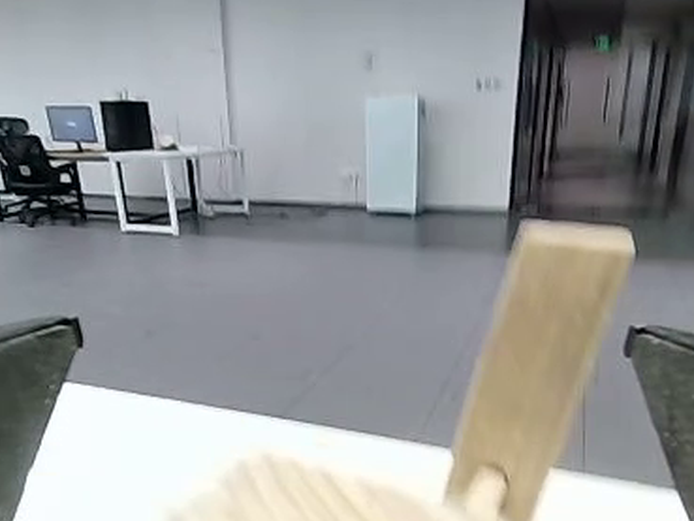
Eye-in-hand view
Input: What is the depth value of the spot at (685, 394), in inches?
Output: 3.1 in
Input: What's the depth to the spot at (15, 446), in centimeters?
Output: 8.1 cm
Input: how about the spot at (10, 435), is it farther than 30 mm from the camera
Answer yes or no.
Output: yes
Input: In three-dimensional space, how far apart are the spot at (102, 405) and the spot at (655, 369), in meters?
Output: 0.566 m
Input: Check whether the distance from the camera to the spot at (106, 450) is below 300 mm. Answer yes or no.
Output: no
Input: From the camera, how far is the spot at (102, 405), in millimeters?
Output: 558 mm
